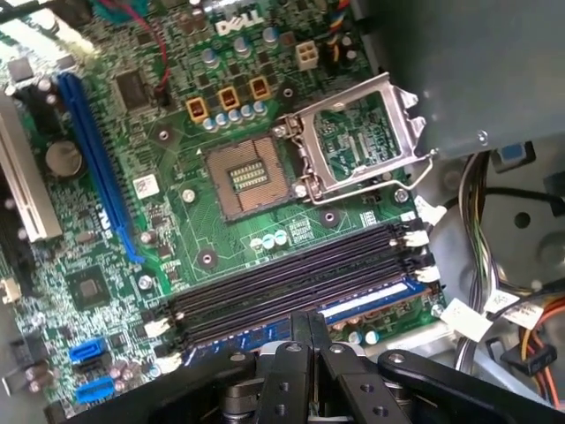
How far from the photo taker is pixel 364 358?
12.2 centimetres

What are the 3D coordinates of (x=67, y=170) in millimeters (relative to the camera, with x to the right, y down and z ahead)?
(-121, -25, 194)

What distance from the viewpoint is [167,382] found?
0.09m

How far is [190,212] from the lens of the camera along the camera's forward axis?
202 millimetres

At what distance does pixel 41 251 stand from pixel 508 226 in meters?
0.28

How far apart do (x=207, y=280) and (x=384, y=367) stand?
0.12 meters

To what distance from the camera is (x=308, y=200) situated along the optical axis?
0.20 m

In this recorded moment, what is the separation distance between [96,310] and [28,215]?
0.07 metres

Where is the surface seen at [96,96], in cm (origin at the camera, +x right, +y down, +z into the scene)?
(-10.7, -6.8, 19.8)

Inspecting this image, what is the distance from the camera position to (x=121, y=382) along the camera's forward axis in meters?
0.20

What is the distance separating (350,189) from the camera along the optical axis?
0.657ft

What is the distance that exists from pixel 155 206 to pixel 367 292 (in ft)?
0.43

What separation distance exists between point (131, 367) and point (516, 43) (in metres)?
0.24

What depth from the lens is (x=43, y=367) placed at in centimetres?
20.2

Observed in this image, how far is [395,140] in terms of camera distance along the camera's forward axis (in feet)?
0.61

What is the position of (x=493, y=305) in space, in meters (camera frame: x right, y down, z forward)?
(0.110, 0.047, 0.180)

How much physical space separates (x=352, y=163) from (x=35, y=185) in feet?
0.58

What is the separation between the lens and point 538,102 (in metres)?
0.10
